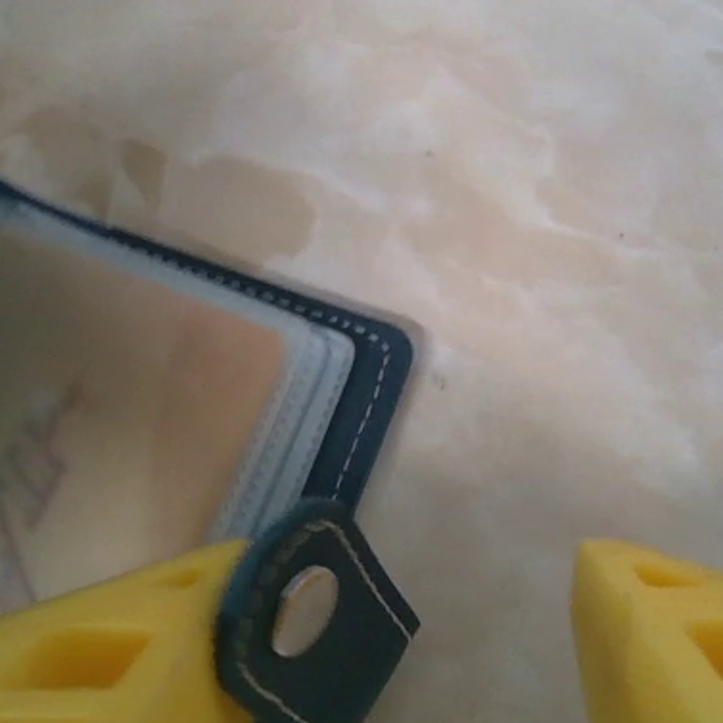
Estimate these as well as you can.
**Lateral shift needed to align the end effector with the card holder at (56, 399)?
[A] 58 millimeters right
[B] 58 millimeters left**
B

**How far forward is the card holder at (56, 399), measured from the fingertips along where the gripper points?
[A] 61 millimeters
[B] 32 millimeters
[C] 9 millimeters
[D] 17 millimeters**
B

